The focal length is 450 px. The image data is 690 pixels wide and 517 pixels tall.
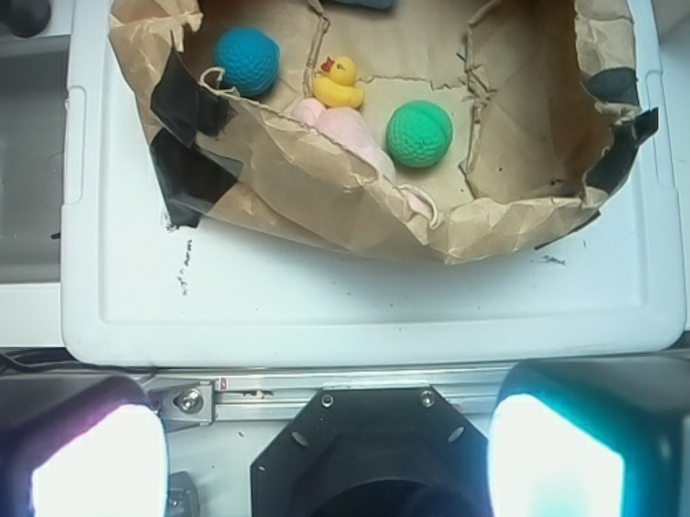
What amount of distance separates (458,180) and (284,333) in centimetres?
14.8

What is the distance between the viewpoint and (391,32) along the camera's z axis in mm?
305

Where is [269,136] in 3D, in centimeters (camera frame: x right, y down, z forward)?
(-3.0, -4.9, 17.9)

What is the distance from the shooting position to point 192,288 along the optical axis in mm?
281

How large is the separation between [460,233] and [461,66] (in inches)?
6.60

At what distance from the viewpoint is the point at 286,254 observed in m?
0.28

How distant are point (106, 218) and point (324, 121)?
0.506ft

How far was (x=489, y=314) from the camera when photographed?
289mm

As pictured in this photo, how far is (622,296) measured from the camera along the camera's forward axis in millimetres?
293

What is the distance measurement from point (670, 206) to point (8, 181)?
1.495 feet

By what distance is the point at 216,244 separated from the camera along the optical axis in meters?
0.28

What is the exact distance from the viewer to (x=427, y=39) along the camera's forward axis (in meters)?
0.30

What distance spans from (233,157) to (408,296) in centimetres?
14.3

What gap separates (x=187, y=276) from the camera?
0.923 feet

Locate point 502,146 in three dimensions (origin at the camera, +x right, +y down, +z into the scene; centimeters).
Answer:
(10.3, -7.3, 29.6)

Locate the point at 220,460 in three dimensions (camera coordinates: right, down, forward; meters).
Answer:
(-0.080, 0.130, 0.286)

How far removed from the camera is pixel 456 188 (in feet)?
0.96

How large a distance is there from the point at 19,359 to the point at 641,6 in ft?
1.60
